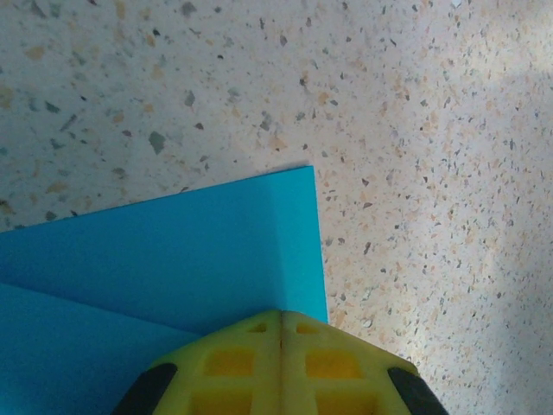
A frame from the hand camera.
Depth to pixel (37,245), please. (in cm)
6.2 centimeters.
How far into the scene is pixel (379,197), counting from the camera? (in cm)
11.0 centimeters.
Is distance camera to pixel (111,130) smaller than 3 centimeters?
No.
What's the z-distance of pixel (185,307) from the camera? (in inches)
3.1 inches.
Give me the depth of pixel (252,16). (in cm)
7.9 centimeters.
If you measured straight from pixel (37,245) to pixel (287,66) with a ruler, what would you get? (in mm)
68 millimeters.
